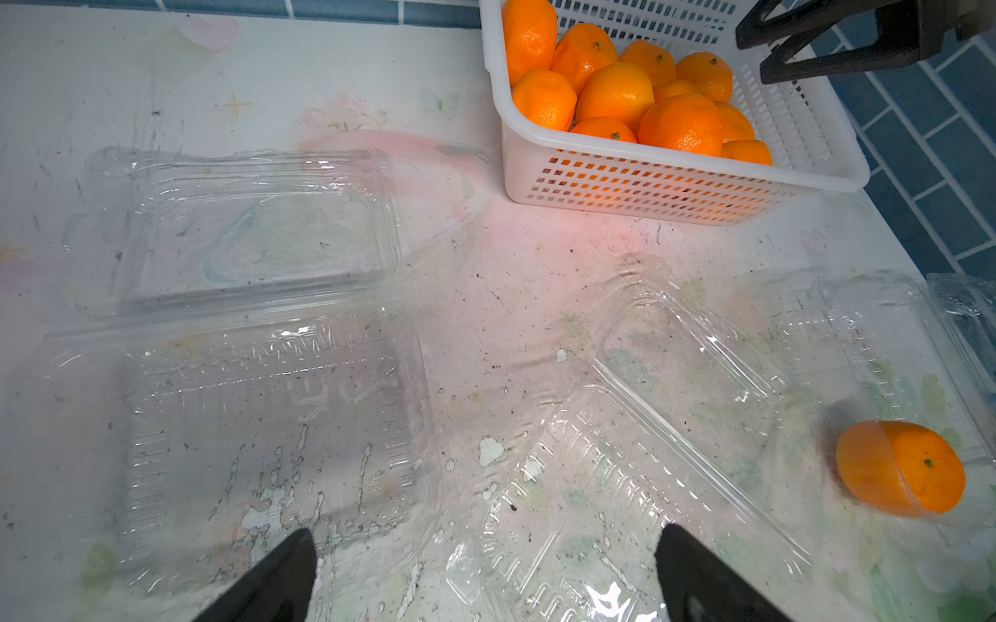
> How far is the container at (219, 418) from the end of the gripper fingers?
9.1 in
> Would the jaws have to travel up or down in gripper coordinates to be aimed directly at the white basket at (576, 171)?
up
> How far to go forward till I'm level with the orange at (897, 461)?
5.7 in
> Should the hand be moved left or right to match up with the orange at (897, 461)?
right
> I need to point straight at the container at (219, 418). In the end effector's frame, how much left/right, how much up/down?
left: 7.1 in and down: 2.7 in
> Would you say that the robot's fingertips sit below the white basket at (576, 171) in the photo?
yes
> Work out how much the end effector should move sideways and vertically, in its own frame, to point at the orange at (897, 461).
right: 13.2 in and down: 5.0 in
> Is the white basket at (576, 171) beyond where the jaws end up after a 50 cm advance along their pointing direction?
no
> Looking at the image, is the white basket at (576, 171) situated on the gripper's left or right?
right
